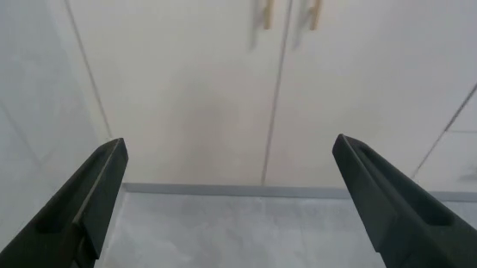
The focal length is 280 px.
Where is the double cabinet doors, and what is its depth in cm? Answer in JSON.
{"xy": [194, 86], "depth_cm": 56.6}
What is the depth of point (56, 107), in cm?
52.2
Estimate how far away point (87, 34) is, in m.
0.51
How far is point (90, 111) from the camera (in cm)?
62.6
